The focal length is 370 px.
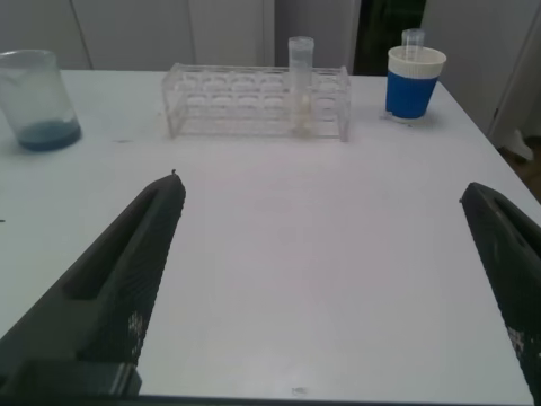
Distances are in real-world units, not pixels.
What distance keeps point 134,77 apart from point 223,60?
65.4cm

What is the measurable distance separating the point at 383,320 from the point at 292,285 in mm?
77

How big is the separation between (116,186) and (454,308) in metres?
0.360

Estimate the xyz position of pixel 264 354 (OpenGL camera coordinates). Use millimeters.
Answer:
(-4, -108, -259)

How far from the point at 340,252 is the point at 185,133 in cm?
28.8

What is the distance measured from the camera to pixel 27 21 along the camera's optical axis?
1.318 m

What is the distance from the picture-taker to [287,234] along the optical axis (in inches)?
13.85

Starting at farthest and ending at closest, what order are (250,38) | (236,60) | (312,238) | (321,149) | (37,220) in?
(236,60)
(250,38)
(321,149)
(37,220)
(312,238)

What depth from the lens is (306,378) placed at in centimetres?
24.4

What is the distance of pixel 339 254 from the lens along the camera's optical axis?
329mm

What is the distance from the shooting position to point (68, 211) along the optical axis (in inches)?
15.18

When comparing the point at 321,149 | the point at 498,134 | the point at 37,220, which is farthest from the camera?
the point at 498,134

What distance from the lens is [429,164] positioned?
1.444ft

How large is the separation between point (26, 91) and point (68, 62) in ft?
3.856

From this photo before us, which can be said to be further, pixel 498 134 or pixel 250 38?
pixel 498 134

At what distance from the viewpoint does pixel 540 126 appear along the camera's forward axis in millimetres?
1775

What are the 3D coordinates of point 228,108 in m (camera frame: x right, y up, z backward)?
(-0.057, 0.128, -0.505)

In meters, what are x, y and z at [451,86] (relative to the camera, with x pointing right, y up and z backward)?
(0.774, 0.499, -1.518)

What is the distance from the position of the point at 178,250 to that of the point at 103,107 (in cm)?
35.3

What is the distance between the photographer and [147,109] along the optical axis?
57.0cm

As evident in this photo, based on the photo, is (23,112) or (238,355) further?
(23,112)

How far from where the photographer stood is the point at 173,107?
49.4 cm

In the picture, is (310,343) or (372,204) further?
(372,204)
